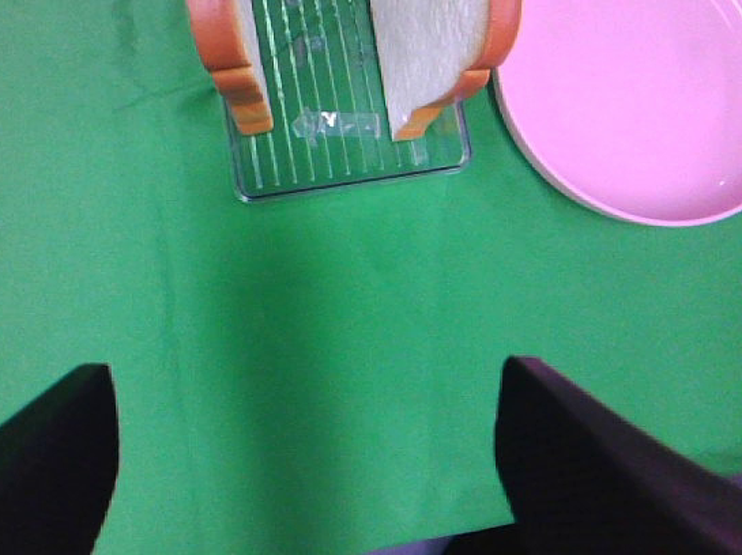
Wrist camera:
[request] How far forward, along the gripper's axis, is the bread tray located at 336,161 from the tips of the jaws?
[reply] 30.1 centimeters
[request] What left-right shift would put the TCP in line with the bread tray located at 336,161?
[reply] right 2.4 centimeters
